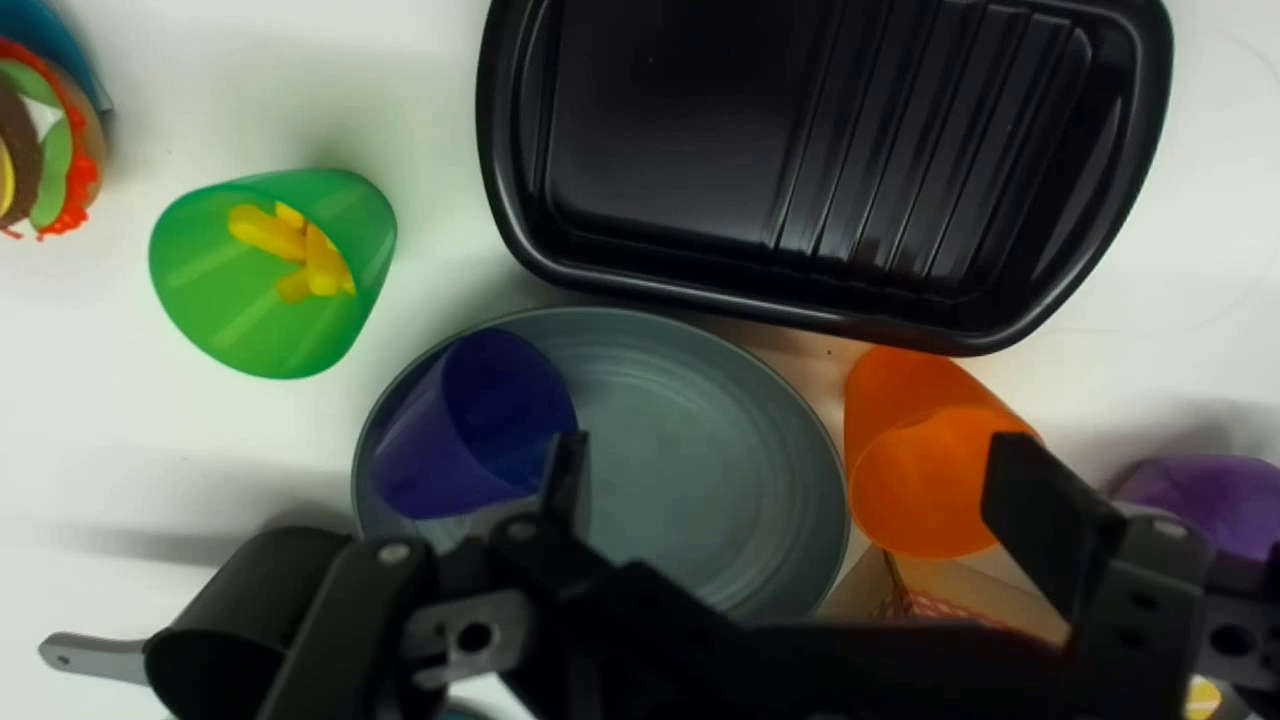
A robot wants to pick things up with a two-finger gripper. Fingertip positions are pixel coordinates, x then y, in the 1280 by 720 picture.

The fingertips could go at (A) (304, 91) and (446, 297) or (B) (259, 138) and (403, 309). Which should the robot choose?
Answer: B

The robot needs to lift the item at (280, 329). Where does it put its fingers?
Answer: [[246, 148], [398, 313]]

